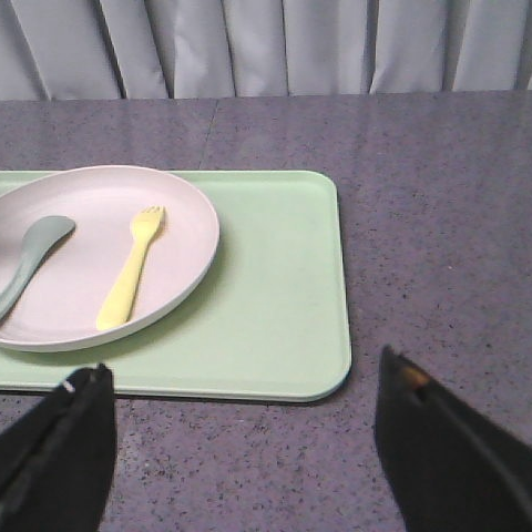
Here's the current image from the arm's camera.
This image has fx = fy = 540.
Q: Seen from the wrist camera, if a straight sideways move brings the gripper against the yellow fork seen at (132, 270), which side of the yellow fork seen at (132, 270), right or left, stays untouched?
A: Left
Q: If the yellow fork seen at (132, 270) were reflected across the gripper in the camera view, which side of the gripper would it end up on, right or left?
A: Right
